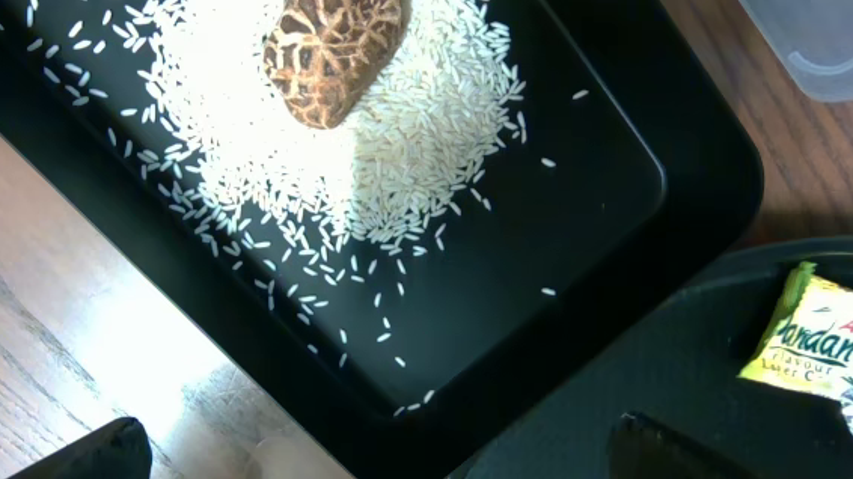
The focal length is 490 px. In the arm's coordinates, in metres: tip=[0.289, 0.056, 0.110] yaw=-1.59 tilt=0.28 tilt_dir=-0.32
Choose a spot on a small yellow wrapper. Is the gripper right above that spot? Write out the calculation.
Small yellow wrapper: pixel (807, 353)
Where the gripper would land: (354, 295)
Gap right in the picture ≈ 0.202 m
Gap up in the picture ≈ -0.024 m
Picture right, in the arm's axes = (cos(yaw), sin(yaw)) = (cos(-1.59), sin(-1.59)) = (-0.019, -1.000)
Picture up, in the arm's axes = (-sin(yaw), cos(yaw)) = (1.000, -0.019)
Move = gap right × picture right + gap up × picture up = 0.202 × (-0.019, -1.000) + (-0.024) × (1.000, -0.019) = (-0.028, -0.202) m
Goal = tip + move = (0.289, 0.056) + (-0.028, -0.202) = (0.261, -0.146) m
Distance to move = √((-0.028)² + (-0.202)²) = 0.204 m
Lined up (within 0.02 m)? 0.204 ≥ 0.02, so no
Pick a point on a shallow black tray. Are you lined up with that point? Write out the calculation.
Shallow black tray: pixel (606, 228)
Where the gripper would land: (354, 295)
Gap right in the picture ≈ 0.109 m
Gap up in the picture ≈ 0.030 m
Picture right, in the arm's axes = (cos(yaw), sin(yaw)) = (cos(-1.59), sin(-1.59)) = (-0.019, -1.000)
Picture up, in the arm's axes = (-sin(yaw), cos(yaw)) = (1.000, -0.019)
Move = gap right × picture right + gap up × picture up = 0.109 × (-0.019, -1.000) + 0.030 × (1.000, -0.019) = (0.028, -0.110) m
Goal = tip + move = (0.289, 0.056) + (0.028, -0.110) = (0.317, -0.054) m
Distance to move = √(0.028² + (-0.110)²) = 0.114 m
Lined up (within 0.02 m)? 0.114 ≥ 0.02, so no
